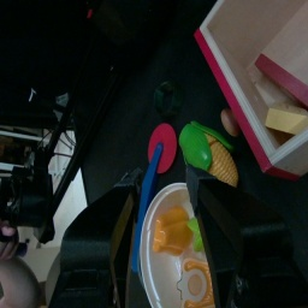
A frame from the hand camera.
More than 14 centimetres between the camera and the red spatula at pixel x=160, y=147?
Yes.
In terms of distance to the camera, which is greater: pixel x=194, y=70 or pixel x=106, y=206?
Pixel x=194, y=70.
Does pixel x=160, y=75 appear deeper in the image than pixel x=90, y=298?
Yes.
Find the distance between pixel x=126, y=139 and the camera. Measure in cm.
39.7 centimetres.
